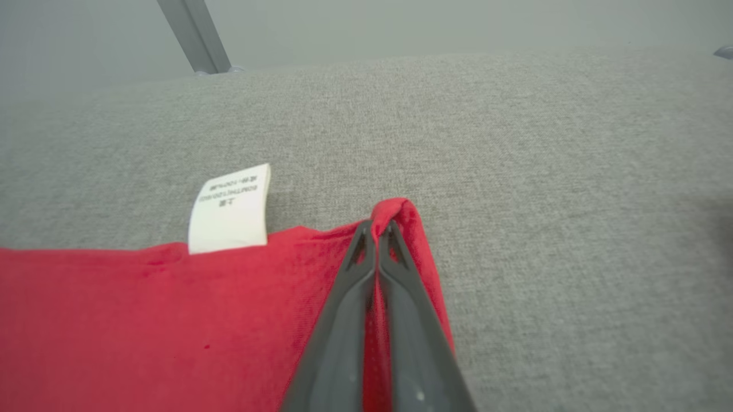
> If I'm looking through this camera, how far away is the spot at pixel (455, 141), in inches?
5.6 inches.
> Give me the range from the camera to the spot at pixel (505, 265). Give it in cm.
9.9 centimetres.
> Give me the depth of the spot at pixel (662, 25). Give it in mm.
461 millimetres.
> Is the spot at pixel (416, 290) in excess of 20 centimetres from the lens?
No.
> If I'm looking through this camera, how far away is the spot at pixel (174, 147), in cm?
15.0 centimetres.
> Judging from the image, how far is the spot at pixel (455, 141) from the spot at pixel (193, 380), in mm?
140 millimetres.
